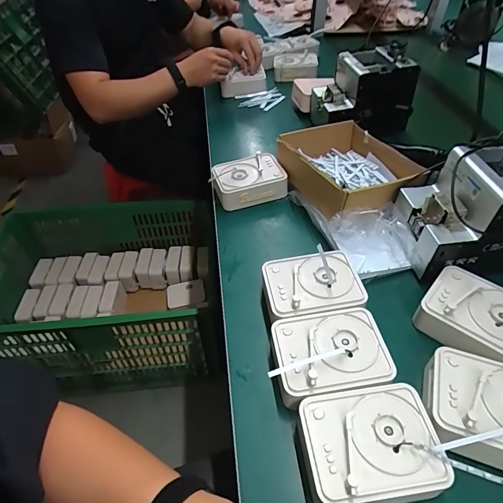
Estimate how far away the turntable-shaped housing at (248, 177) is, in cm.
68.0
